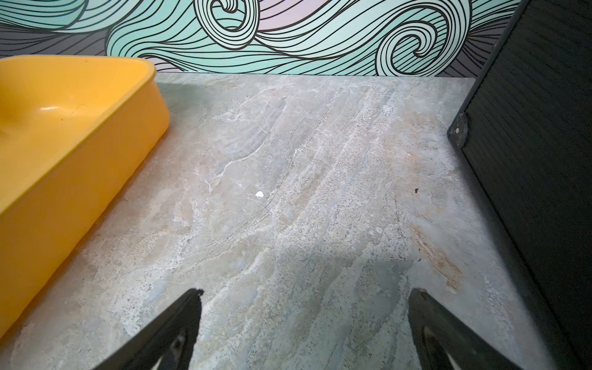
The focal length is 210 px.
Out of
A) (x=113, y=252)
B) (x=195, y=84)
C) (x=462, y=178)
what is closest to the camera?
(x=113, y=252)

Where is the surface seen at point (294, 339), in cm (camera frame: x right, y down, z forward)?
(-0.5, 10.3, 14.7)

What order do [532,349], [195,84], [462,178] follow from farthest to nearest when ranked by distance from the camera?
1. [195,84]
2. [462,178]
3. [532,349]

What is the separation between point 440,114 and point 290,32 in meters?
0.29

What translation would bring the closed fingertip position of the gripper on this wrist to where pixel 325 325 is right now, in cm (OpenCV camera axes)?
(1.7, 4.6, 5.6)

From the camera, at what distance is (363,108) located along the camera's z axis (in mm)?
314

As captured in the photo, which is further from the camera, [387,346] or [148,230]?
[148,230]

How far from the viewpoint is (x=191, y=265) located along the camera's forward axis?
17.9 cm

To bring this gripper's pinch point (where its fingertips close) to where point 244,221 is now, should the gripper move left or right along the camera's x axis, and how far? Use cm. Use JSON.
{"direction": "left", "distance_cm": 5.5}

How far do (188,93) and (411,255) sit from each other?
0.39m

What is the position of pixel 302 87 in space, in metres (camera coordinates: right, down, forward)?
(0.002, -0.152, 0.355)

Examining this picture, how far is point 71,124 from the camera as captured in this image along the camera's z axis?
0.969 ft

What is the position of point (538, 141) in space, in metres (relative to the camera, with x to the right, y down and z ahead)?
(0.169, -0.028, 0.148)

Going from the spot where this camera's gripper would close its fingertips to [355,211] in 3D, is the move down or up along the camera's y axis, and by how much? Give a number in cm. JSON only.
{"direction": "up", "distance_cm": 2.4}

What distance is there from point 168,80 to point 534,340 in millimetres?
548

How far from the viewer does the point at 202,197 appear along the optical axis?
0.726ft

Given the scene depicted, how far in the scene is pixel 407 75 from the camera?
1.321 feet

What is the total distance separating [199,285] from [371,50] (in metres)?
0.43

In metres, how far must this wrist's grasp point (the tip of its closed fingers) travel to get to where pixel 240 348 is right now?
0.09

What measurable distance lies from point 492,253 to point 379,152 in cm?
14.0

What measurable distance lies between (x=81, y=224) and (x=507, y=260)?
14.61 inches

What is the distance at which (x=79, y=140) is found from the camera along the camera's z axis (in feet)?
0.56

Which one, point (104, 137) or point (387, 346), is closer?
point (387, 346)

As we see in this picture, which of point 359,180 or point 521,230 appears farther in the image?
point 359,180

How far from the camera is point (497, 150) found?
0.18m

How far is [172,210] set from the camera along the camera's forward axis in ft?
0.69

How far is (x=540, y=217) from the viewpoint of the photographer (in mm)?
146
